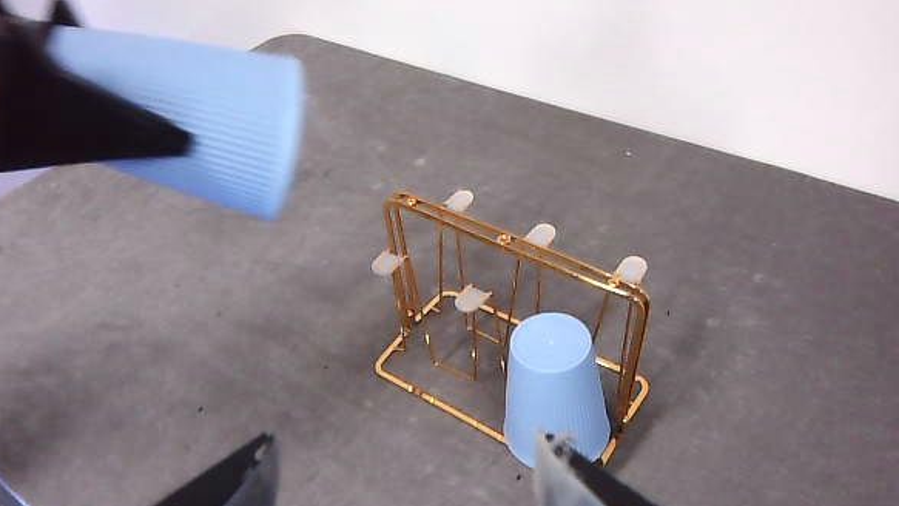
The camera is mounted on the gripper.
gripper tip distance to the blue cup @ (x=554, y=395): 35.0 centimeters
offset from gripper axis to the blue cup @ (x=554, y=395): right by 9.3 centimeters, then down by 14.7 centimeters
